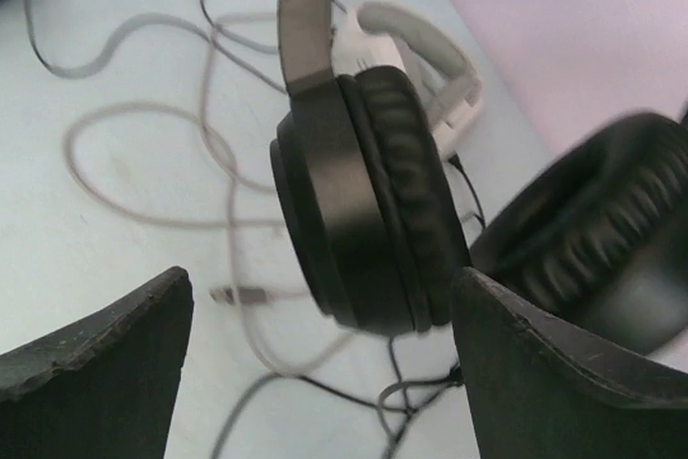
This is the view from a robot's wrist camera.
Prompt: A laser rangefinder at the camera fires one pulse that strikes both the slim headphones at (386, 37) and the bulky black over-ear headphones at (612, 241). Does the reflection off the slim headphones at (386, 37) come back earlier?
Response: No

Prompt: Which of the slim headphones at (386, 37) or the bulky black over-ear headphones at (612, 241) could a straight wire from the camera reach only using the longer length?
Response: The slim headphones

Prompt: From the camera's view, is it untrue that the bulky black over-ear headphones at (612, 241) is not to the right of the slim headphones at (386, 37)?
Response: Yes

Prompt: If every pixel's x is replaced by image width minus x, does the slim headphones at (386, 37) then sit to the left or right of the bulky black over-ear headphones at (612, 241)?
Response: Right

